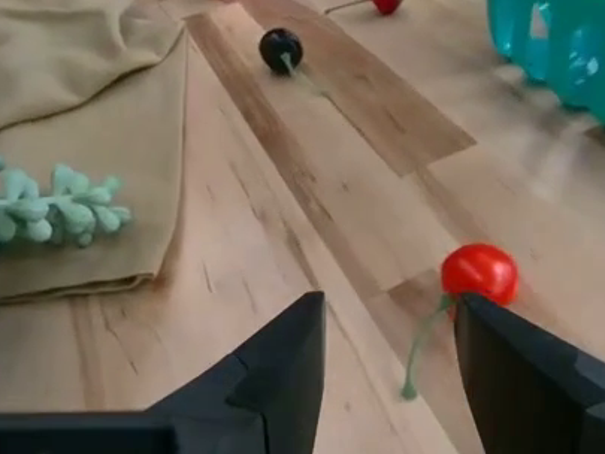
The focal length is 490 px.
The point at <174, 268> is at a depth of 194 mm.
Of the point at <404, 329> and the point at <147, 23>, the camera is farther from the point at <147, 23>.
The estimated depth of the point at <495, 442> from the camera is 81 mm.
